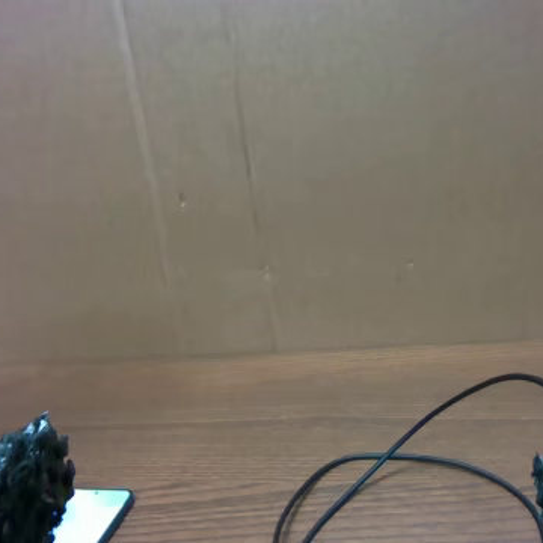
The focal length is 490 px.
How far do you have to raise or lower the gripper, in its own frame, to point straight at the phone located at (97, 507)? down by 29.8 centimetres
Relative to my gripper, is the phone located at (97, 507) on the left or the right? left
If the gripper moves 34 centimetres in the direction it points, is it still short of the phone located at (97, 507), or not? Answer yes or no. no
